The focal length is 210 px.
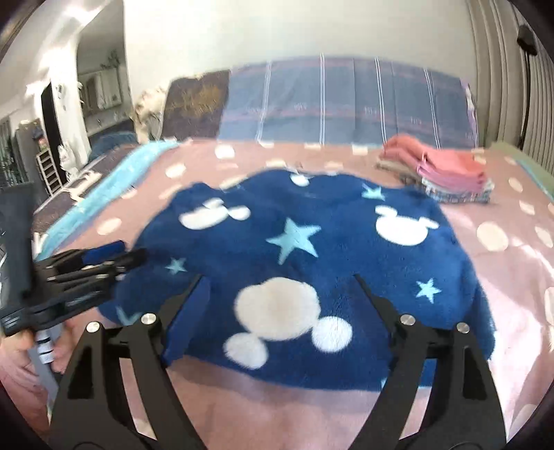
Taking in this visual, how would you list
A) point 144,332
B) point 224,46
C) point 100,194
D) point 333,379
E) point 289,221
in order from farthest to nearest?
point 224,46 > point 100,194 > point 289,221 > point 333,379 > point 144,332

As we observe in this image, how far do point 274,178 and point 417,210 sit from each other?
0.23m

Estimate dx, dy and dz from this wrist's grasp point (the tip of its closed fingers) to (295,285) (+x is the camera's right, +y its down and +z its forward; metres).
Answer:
(0.014, 0.018, 0.041)

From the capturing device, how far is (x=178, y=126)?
1.11 m

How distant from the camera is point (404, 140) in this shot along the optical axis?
14.95 inches

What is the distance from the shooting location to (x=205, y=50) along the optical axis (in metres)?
1.02

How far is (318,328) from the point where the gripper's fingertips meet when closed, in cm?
5.2

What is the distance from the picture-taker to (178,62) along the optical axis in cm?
109.0

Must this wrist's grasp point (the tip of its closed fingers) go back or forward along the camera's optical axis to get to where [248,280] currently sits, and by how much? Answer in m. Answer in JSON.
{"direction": "forward", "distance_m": 0.049}

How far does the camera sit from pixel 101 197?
0.51m

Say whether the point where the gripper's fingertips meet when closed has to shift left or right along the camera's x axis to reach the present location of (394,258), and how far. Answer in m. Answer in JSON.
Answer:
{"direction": "right", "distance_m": 0.116}

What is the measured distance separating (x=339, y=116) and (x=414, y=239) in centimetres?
88.1

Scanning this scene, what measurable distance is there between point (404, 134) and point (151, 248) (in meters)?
1.08

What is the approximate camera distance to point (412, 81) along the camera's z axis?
787 mm

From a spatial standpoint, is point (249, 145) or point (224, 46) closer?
point (249, 145)

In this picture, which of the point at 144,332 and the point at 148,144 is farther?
the point at 148,144

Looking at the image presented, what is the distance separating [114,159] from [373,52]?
146.3 cm

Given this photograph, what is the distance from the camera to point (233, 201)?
0.29m

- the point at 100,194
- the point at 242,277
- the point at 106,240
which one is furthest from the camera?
the point at 100,194

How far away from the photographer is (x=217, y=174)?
55.4 cm

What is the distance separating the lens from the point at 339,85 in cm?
88.6

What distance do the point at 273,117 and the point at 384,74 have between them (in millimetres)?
662

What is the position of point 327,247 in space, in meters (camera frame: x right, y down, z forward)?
(0.049, 0.027, 0.204)

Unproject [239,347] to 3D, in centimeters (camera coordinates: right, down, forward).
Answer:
(-2.7, 9.2, 13.2)

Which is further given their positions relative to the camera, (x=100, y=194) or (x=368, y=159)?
(x=368, y=159)

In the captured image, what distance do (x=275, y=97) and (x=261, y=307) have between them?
1094mm

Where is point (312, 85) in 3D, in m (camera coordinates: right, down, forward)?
(0.181, -0.693, 0.922)
